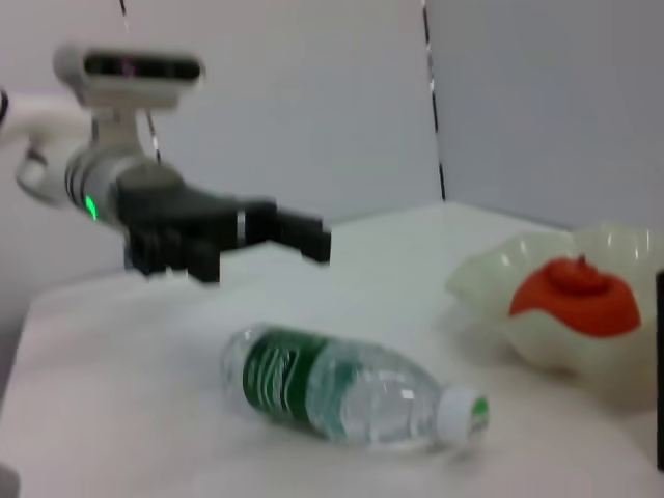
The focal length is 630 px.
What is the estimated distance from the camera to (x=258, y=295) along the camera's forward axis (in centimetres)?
67.4

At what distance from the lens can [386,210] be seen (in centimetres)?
94.8

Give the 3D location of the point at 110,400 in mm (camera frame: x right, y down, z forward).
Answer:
(-176, 116, 487)

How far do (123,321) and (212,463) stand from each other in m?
0.309

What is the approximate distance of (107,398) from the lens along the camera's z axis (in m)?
0.490

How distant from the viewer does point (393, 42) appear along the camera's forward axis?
88.7 cm

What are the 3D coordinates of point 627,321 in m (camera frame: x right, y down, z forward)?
(0.191, 0.047, 0.421)

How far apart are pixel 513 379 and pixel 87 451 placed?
0.290 meters

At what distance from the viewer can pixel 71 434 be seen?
0.445m

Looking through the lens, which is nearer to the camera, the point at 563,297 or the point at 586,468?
the point at 586,468

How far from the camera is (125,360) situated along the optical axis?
557mm

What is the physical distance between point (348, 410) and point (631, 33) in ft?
1.515

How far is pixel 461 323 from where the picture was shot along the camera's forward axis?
0.534 m

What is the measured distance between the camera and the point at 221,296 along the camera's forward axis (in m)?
0.687

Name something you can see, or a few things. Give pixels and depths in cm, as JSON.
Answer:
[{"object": "orange", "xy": [574, 295], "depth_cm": 43.0}, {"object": "fruit plate", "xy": [489, 280], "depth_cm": 50.8}, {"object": "bottle", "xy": [349, 388], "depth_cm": 35.9}]

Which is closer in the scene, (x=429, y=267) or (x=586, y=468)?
(x=586, y=468)

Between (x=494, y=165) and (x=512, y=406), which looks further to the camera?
(x=494, y=165)

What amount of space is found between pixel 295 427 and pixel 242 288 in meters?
0.307
